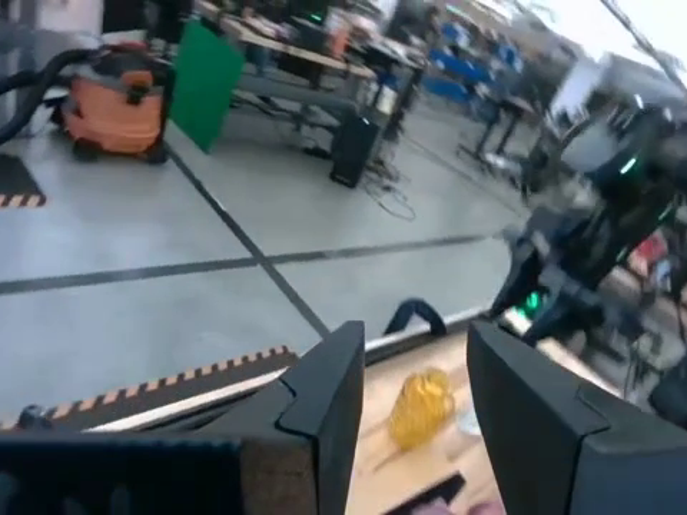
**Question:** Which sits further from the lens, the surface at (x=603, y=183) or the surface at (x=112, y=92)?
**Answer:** the surface at (x=112, y=92)

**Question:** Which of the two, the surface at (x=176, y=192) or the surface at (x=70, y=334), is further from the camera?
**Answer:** the surface at (x=176, y=192)

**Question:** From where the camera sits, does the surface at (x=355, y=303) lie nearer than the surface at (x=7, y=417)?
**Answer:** no

